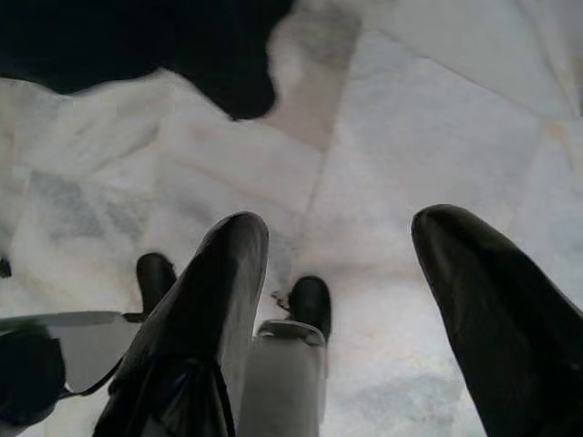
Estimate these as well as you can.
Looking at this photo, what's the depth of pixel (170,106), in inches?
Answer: 25.9
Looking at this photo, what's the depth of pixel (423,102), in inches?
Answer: 23.9
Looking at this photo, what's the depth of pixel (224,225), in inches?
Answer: 3.4
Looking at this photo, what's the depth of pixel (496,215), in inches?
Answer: 23.5
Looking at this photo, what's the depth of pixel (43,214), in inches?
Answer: 27.3
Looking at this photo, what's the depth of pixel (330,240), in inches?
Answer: 24.5
